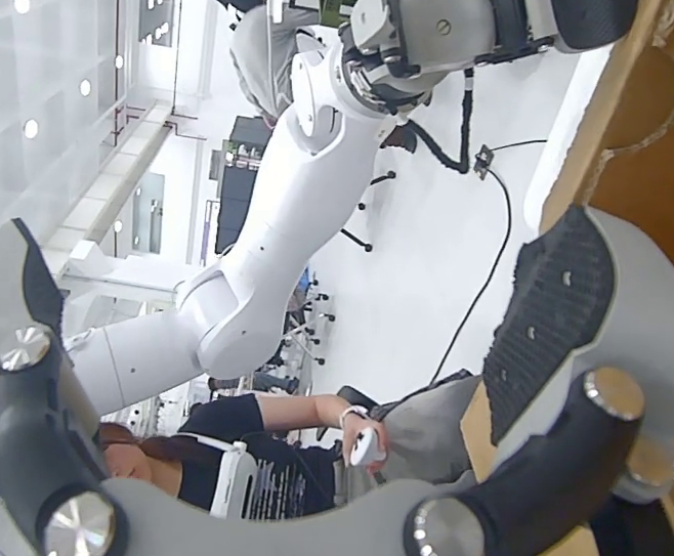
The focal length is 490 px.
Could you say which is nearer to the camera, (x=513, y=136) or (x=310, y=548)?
(x=310, y=548)

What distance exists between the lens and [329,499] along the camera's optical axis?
1.018m

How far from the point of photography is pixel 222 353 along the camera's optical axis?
526mm

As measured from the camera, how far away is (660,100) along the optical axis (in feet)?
0.738

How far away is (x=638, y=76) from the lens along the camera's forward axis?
0.217 m

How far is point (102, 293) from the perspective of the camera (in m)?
5.827

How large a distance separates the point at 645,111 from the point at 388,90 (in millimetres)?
151

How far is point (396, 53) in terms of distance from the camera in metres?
0.250

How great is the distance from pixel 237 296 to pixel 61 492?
0.457 metres

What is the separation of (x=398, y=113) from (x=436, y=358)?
195.5 cm

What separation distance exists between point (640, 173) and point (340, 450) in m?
0.965

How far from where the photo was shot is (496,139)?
6.341ft

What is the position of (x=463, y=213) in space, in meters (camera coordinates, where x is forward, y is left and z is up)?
(2.120, -0.524, 0.272)

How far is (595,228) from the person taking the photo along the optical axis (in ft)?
0.297

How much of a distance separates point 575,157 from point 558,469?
0.744 feet

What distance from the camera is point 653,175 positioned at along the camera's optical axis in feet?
0.809

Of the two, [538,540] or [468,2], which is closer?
[538,540]

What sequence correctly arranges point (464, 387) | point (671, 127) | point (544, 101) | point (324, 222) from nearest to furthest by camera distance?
1. point (671, 127)
2. point (324, 222)
3. point (464, 387)
4. point (544, 101)

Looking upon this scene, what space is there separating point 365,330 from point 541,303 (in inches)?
122.07

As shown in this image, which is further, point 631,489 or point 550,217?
point 550,217

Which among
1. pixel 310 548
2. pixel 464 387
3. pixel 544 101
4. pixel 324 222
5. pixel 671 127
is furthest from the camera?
pixel 544 101

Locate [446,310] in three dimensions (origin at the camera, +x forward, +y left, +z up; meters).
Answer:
(2.166, -0.444, -0.137)

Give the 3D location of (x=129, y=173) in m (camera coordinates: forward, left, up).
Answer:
(6.047, 2.750, 1.331)
